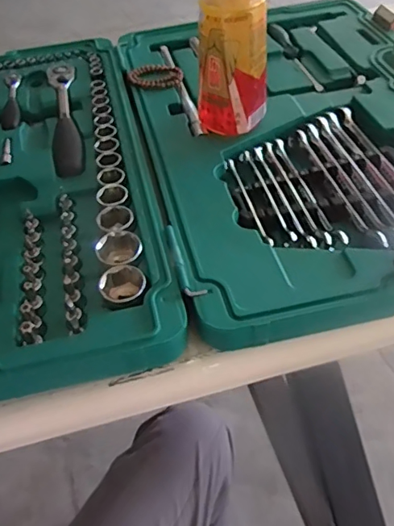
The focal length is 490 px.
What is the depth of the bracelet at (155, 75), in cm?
65.8
